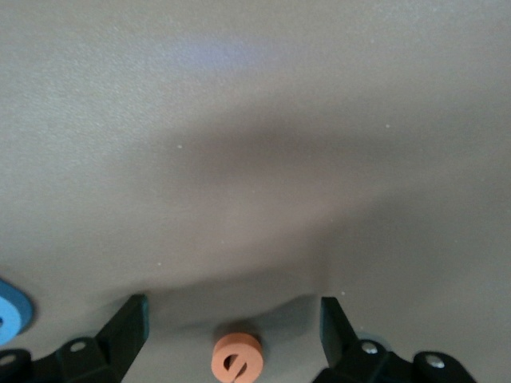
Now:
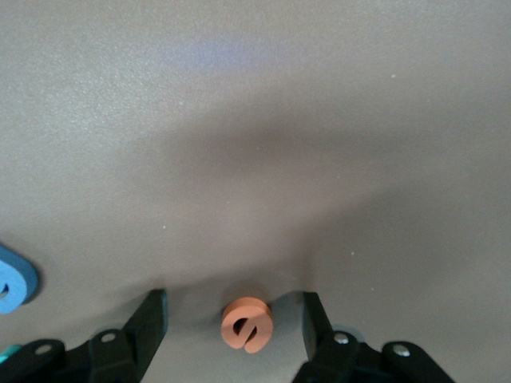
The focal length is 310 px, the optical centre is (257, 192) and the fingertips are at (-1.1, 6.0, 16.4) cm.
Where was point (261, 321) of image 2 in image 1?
[251, 358]
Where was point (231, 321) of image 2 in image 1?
[221, 358]
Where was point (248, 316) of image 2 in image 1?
[239, 352]
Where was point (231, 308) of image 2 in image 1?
[223, 345]
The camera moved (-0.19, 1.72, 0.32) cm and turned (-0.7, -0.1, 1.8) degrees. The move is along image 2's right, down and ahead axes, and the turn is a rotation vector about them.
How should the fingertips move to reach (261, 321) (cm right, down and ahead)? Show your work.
Match in image 1: (251, 358)
Lens distortion: small
Without the rotation = (251, 358) rotated by (0.7, 0.1, -1.8) degrees = (257, 353)
Shift in y = 353 - 321 = 32 px
Pixels from centre = 353 - 192 = 161 px
Depth = (focal length * move down - pixels from centre * move ahead) / shift = (310 * 1.72 - 161 * 0.32) / 32 = (533.2 - 51.52) / 32 = 481.68 / 32 = 15.1 cm
Right of the camera = (x - centre x) * depth / focal length = (261 - 257) * 15.1 / 310 = 0.2 cm
Down from the camera = (y - centre y) * depth / focal length = (321 - 192) * 15.1 / 310 = 6.3 cm
Offset = (right, down, depth) - fingertips = (0.2, 6.3, 15.1) - (-1.1, 6.0, 16.4) = (1.3, 0.3, -1.3) cm
Between the fingers? yes
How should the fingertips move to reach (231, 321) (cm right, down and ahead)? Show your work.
Match in image 1: (221, 358)
Lens distortion: small
Without the rotation = (221, 358) rotated by (0.7, 0.1, -1.8) degrees = (227, 354)
Shift in y = 354 - 321 = 33 px
Pixels from centre = 354 - 192 = 162 px
Depth = (focal length * move down - pixels from centre * move ahead) / shift = (310 * 1.72 - 162 * 0.32) / 33 = (533.2 - 51.84) / 33 = 481.36 / 33 = 14.6 cm
Right of the camera = (x - centre x) * depth / focal length = (231 - 257) * 14.6 / 310 = -1.2 cm
Down from the camera = (y - centre y) * depth / focal length = (321 - 192) * 14.6 / 310 = 6.1 cm
Offset = (right, down, depth) - fingertips = (-1.2, 6.1, 14.6) - (-1.1, 6.0, 16.4) = (-0.1, 0.1, -1.8) cm
Between the fingers? yes
